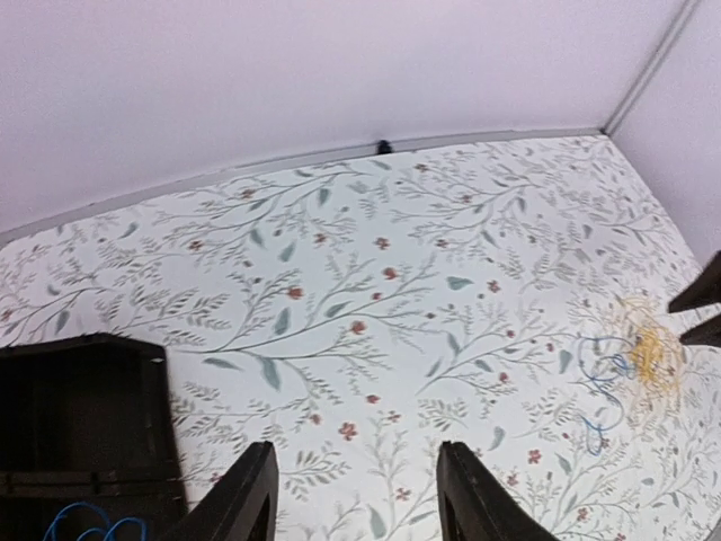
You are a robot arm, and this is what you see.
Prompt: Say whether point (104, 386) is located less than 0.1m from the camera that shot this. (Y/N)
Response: N

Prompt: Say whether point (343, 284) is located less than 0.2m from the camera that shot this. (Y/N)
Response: N

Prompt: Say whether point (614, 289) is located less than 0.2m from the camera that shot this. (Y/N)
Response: N

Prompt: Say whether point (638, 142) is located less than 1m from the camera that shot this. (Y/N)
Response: Y

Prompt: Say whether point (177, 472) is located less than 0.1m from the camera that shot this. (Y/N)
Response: N

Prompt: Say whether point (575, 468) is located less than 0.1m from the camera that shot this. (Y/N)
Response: N

